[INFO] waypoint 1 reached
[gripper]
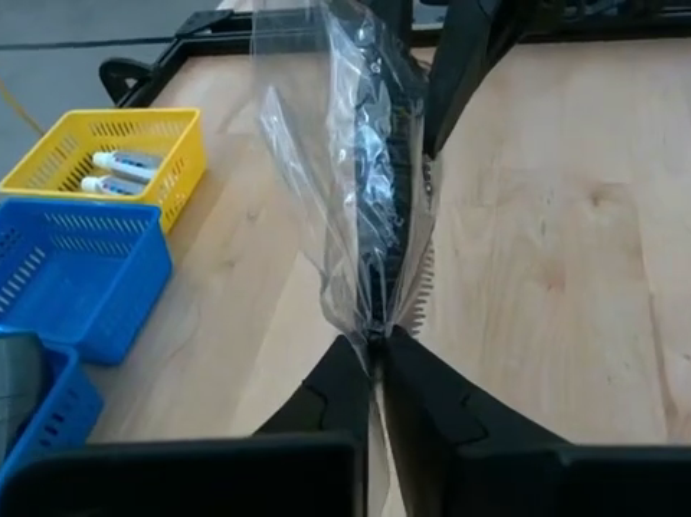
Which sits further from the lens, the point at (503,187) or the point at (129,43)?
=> The point at (129,43) is further away.
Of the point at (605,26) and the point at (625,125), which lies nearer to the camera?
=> The point at (625,125) is closer to the camera.
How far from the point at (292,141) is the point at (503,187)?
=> They're about 28.4cm apart.
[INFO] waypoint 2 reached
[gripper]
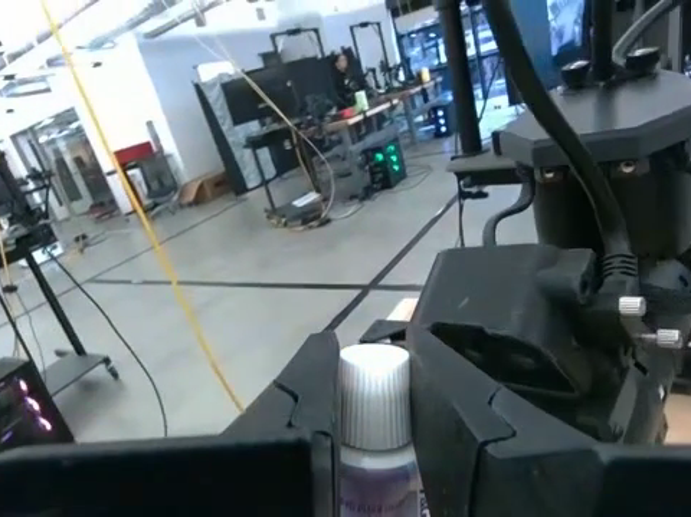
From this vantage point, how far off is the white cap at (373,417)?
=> I'd estimate 9.0cm.
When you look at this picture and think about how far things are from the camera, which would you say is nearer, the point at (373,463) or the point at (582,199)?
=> Closer: the point at (373,463)
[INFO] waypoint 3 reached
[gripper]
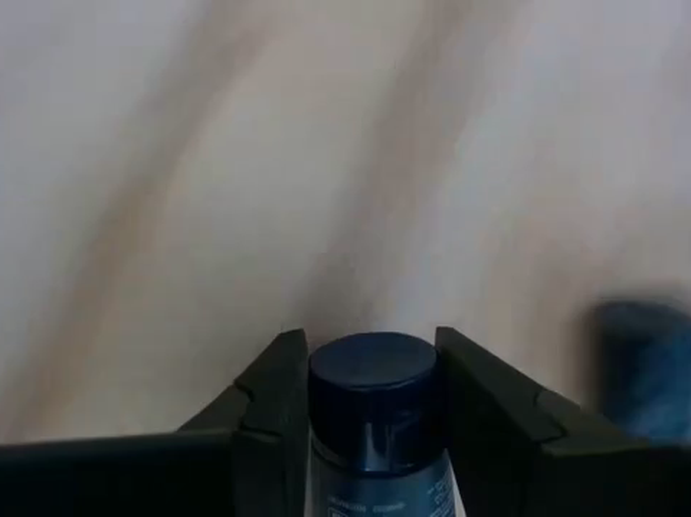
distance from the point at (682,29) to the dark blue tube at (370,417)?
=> The distance is about 17.0cm.
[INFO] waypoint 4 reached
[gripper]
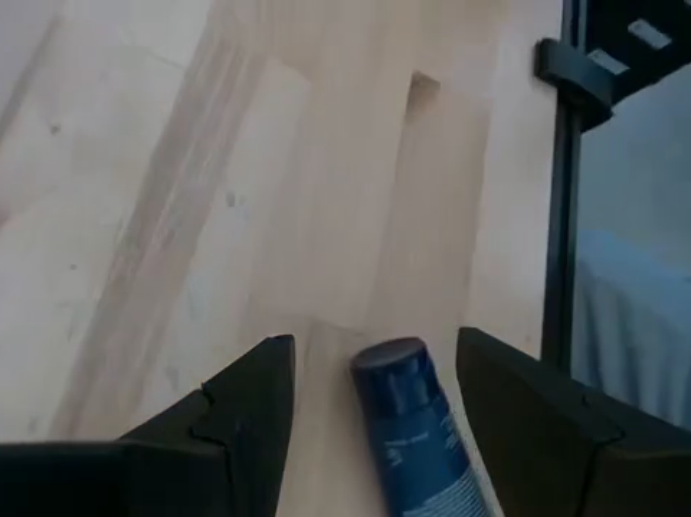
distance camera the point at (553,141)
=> It's roughly 25.8cm from the lens.
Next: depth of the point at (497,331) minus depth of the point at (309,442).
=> It's 4.7cm deeper.
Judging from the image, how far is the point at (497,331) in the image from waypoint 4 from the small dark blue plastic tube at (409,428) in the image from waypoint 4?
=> Looks like 7.5cm.
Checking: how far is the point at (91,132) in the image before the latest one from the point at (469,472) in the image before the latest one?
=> Roughly 9.2cm in a straight line.
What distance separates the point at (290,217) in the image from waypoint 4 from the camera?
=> 18.0cm from the camera.
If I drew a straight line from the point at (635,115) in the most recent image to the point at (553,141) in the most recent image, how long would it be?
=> roughly 181.6cm
